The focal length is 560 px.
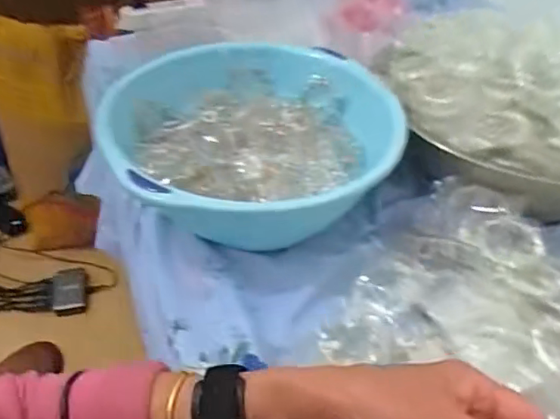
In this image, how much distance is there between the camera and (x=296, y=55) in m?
0.68

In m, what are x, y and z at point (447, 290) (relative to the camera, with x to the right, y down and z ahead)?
(0.157, 0.076, 0.528)

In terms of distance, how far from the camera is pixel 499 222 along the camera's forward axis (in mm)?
554

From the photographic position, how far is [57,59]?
1050 millimetres

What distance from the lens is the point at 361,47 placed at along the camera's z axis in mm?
835

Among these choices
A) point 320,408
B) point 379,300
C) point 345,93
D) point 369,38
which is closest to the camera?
point 320,408

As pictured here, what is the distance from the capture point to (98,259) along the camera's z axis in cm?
146.9

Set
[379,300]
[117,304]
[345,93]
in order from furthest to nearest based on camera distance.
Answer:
[117,304]
[345,93]
[379,300]

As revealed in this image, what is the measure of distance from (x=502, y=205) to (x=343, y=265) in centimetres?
17.7

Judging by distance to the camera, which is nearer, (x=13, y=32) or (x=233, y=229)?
(x=233, y=229)

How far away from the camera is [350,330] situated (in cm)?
50.4

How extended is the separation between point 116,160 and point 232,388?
255 mm

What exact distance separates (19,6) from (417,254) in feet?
3.47

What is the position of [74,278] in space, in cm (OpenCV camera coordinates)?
(-52.7, 17.8, 144.9)

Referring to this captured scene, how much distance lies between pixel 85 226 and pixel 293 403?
125.1cm

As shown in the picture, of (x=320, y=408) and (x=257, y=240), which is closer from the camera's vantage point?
(x=320, y=408)

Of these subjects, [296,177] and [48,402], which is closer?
[48,402]

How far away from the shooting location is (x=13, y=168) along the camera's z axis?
152.5 cm

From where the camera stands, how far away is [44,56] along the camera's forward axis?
107.9cm

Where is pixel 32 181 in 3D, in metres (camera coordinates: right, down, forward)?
(-0.659, -0.075, 1.507)

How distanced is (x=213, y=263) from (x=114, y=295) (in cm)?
95.2

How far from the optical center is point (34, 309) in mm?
1402

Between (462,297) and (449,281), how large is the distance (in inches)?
0.85
